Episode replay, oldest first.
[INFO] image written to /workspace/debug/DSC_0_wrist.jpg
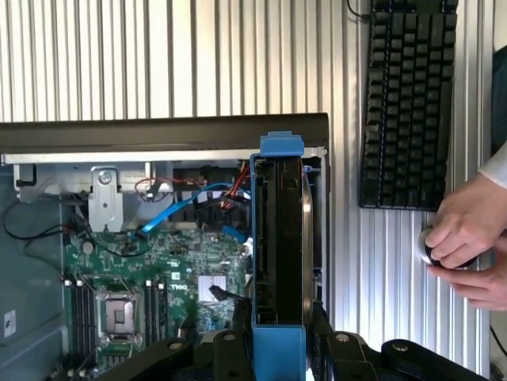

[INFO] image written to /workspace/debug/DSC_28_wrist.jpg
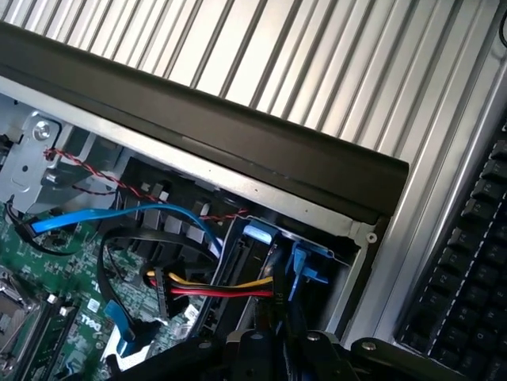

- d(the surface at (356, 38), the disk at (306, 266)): 0.269m
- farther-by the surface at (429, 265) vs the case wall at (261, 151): 0.117m
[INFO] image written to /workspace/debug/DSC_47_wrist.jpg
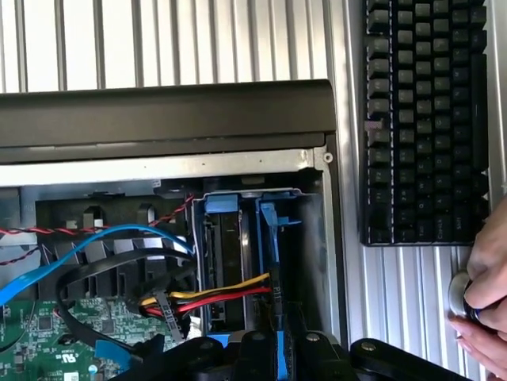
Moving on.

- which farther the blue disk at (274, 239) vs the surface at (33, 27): the surface at (33, 27)
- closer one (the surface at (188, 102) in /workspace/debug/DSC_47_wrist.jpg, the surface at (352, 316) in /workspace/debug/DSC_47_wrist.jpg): the surface at (188, 102) in /workspace/debug/DSC_47_wrist.jpg
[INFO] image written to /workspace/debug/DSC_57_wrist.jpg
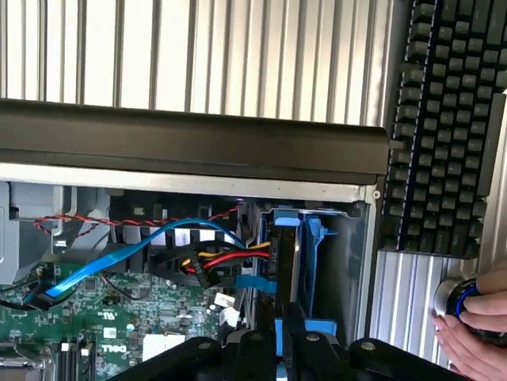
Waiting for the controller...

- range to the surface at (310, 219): 0.223m
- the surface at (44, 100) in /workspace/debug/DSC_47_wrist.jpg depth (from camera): 0.153m
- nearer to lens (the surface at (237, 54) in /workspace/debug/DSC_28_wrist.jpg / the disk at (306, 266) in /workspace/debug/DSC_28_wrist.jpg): the disk at (306, 266) in /workspace/debug/DSC_28_wrist.jpg
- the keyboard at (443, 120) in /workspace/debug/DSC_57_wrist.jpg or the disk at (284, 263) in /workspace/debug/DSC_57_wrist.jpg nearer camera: the disk
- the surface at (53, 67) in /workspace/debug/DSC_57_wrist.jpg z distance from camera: 0.337m
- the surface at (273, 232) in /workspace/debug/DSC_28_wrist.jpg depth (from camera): 0.172m
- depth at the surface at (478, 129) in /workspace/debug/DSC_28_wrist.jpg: 0.300m
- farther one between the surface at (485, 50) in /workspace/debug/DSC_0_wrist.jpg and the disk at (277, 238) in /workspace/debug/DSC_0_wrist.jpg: the surface at (485, 50) in /workspace/debug/DSC_0_wrist.jpg
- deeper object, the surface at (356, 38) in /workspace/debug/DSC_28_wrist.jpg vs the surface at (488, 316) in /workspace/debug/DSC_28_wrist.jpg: the surface at (356, 38) in /workspace/debug/DSC_28_wrist.jpg
